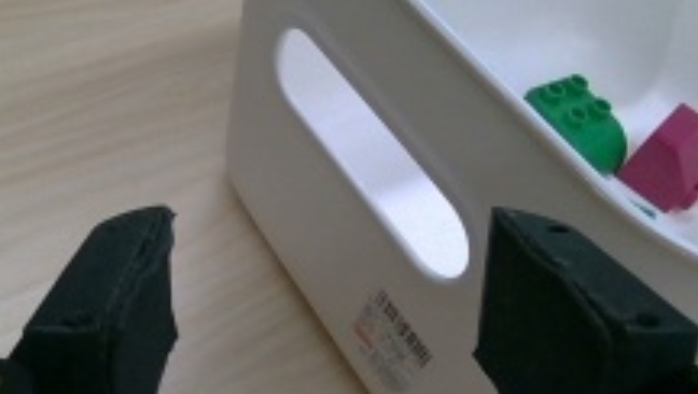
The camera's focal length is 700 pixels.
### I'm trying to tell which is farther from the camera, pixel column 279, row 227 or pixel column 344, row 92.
pixel column 344, row 92

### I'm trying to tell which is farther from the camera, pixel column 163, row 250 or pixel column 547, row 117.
pixel column 547, row 117

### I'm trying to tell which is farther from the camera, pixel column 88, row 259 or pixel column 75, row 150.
pixel column 75, row 150

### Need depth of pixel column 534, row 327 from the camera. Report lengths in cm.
8.9 cm

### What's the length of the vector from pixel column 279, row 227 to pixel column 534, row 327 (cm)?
17.4 cm

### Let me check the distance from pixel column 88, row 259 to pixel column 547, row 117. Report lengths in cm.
28.8 cm

